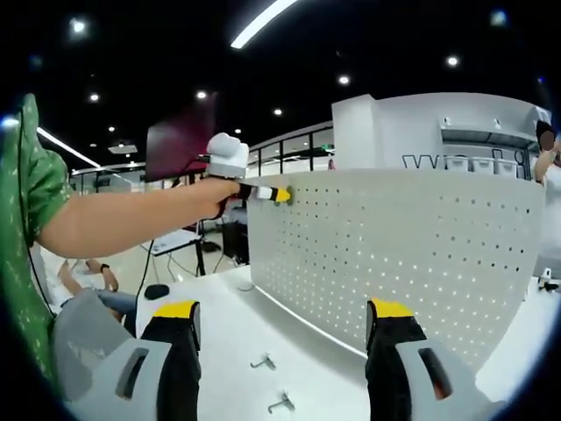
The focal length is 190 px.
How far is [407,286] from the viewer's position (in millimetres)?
226

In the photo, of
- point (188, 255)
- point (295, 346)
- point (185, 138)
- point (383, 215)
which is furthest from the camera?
point (188, 255)

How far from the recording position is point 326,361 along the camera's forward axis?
0.939 feet

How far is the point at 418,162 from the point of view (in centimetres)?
196.7

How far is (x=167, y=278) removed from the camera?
2114mm

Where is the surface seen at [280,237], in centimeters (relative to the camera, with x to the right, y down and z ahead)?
(-0.9, 5.1, 46.8)

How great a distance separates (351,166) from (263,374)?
2732 mm

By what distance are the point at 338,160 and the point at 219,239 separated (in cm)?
296.7

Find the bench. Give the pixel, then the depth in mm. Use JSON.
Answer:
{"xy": [237, 325], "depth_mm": 405}

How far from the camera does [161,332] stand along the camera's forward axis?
0.061 meters

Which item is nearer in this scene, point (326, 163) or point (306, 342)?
point (306, 342)

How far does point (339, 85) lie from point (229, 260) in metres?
3.555

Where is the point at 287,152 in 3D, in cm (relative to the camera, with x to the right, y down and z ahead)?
(11.3, -170.5, 466.0)

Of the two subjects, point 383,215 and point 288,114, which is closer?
point 383,215

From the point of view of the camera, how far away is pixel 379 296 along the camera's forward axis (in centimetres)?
26.6

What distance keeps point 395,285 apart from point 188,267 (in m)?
2.870

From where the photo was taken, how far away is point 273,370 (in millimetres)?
270

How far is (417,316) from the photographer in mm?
207
